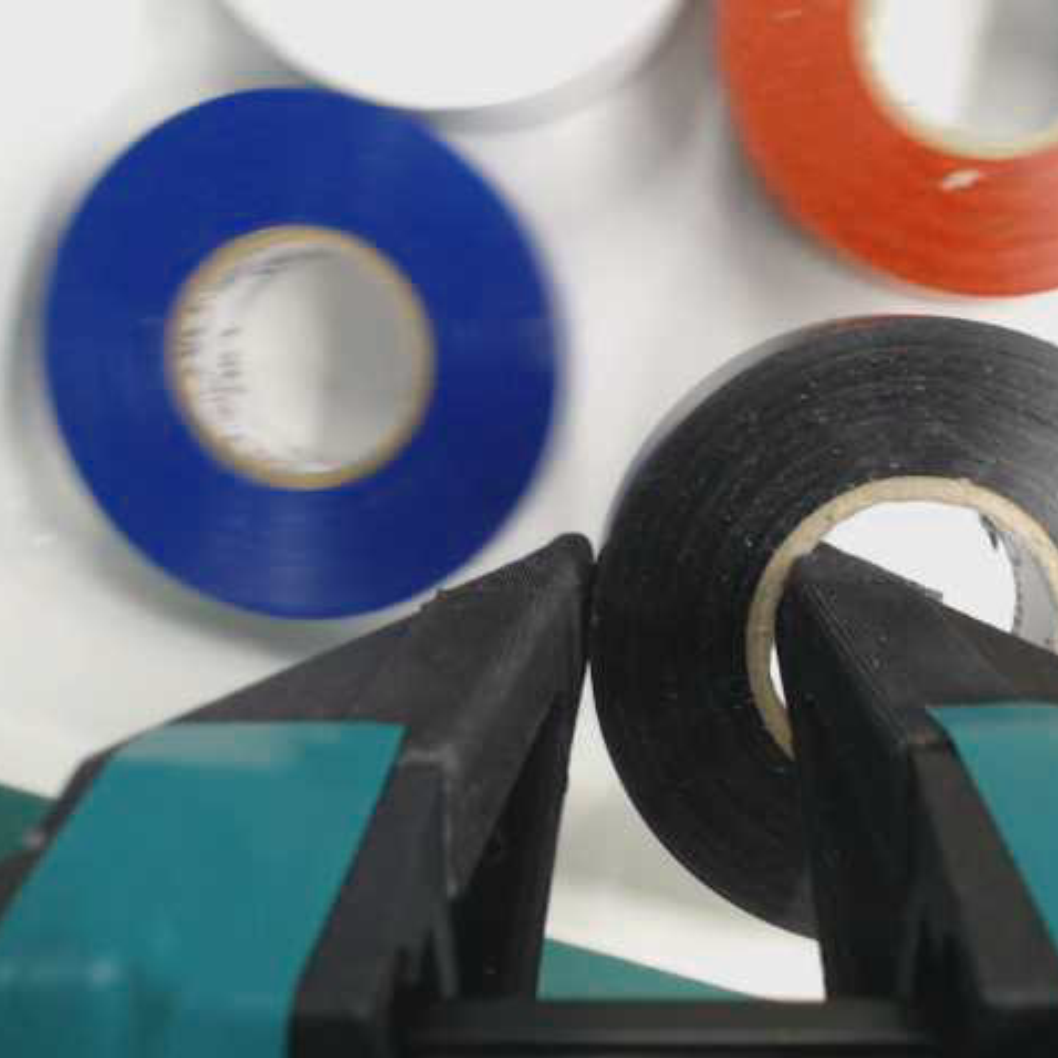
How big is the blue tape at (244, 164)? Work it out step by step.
True span ≈ 7.4 cm
Edges: (112, 166), (484, 539)
Apparent span = √((484 - 112)² + (539 - 166)²) = 527 px
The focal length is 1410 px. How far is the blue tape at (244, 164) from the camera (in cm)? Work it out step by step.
Distance from the camera = focal length · true span / apparent span = 1410 · 7.4 / 527 = 19.8 cm
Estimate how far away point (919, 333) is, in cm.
13.7
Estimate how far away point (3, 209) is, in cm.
21.4
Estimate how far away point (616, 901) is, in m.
0.194
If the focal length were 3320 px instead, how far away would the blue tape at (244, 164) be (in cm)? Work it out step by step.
Distance from the camera = focal length · true span / apparent span = 3320 · 7.4 / 527 = 46.6 cm
